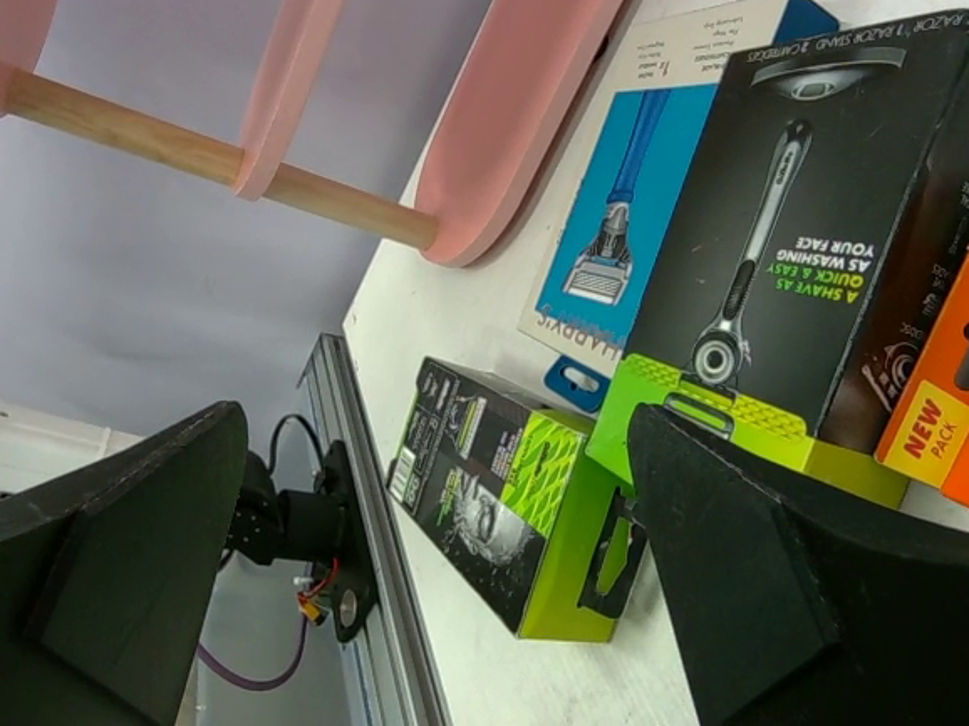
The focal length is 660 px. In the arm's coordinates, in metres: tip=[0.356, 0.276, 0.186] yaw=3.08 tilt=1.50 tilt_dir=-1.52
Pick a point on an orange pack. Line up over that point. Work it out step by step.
Orange pack: at (931, 436)
Where the gripper would land: (785, 494)
Error right in the picture ≈ 0.034 m
Error up in the picture ≈ 0.014 m
Picture right, in the arm's axes = (cos(yaw), sin(yaw)) = (cos(3.08), sin(3.08)) = (-0.998, 0.062)
Picture up, in the arm's axes = (-sin(yaw), cos(yaw)) = (-0.062, -0.998)
Move = error right · picture right + error up · picture up = 0.034 · (-0.998, 0.062) + 0.014 · (-0.062, -0.998) = (-0.035, -0.012) m
Target = tip + move = (0.356, 0.276) + (-0.035, -0.012) = (0.321, 0.264) m
Distance to move = √((-0.035)² + (-0.012)²) = 0.037 m
Lined up to begin with (within 0.02 m)? 0.037 ≥ 0.02, so no
